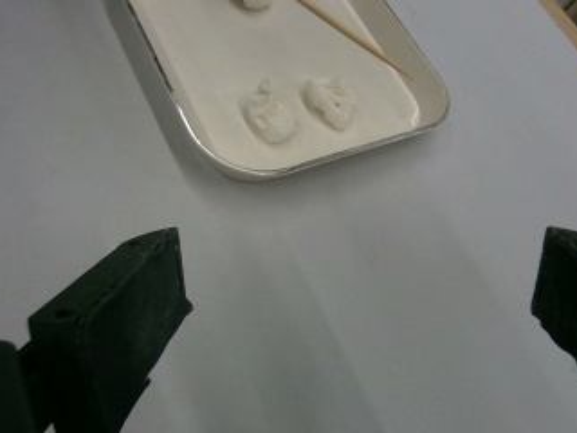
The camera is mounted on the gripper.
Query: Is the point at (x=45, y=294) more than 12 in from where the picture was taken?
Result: no
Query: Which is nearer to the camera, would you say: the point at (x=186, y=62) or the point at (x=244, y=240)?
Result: The point at (x=244, y=240) is closest.
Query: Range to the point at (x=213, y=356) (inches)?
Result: Maybe 5.5 in.
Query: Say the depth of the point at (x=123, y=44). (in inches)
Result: About 7.4 in.
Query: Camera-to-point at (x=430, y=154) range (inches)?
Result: 8.6 in.
